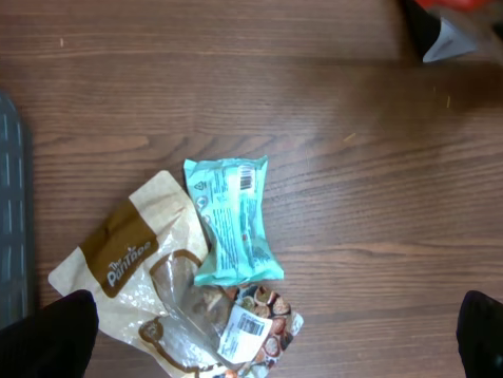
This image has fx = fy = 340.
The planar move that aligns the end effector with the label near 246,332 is 0.02 meters to the left and 0.18 meters down.
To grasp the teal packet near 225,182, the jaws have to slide left.
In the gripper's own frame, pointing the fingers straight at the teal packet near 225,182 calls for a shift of 0.05 meters to the left and 0.07 meters down.
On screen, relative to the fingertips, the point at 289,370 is lower.
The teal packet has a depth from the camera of 0.34 meters.
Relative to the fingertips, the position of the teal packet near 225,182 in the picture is higher.
